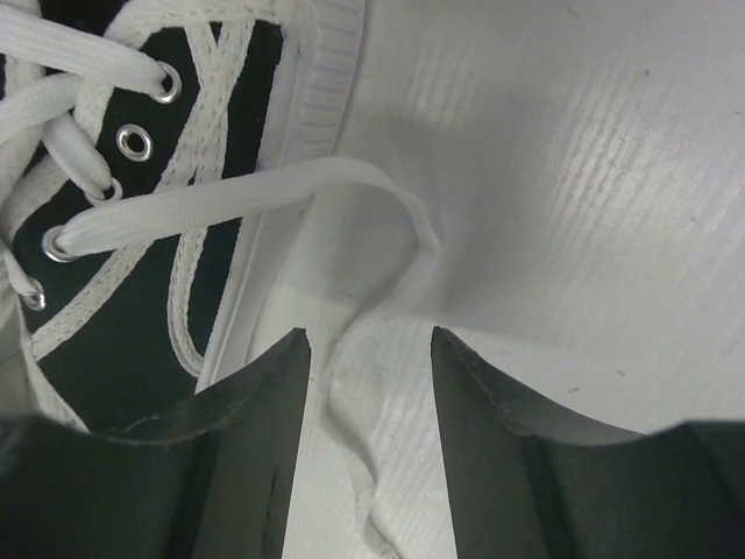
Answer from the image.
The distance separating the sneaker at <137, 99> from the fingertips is 9 centimetres.
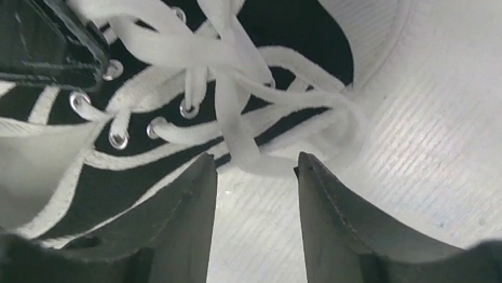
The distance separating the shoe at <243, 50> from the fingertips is 4 centimetres.
